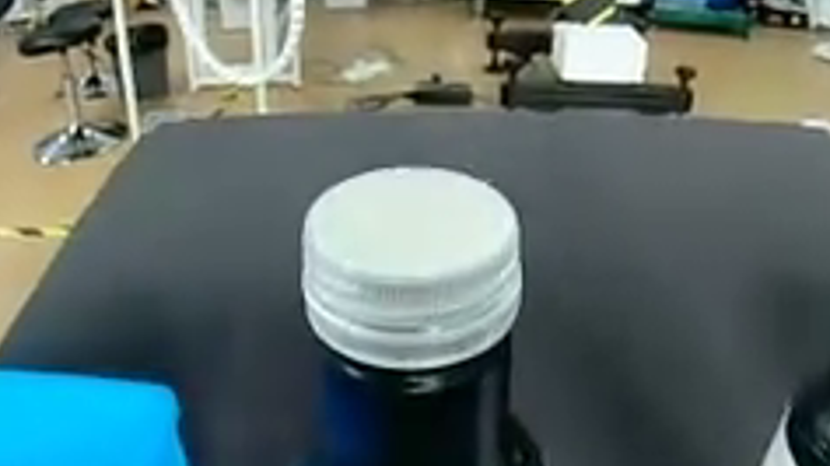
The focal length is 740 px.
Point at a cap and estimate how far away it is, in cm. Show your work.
Location: (407, 243)
Opposite edges: (302, 268), (520, 268)
Apparent size = 520 − 302 = 218 px
Real size ≈ 3.7 cm
Depth = focal length × real size ÷ apparent size = 740 × 3.7 ÷ 218 = 12.6 cm
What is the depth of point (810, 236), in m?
0.53
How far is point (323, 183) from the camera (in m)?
0.55
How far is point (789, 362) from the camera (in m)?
0.41
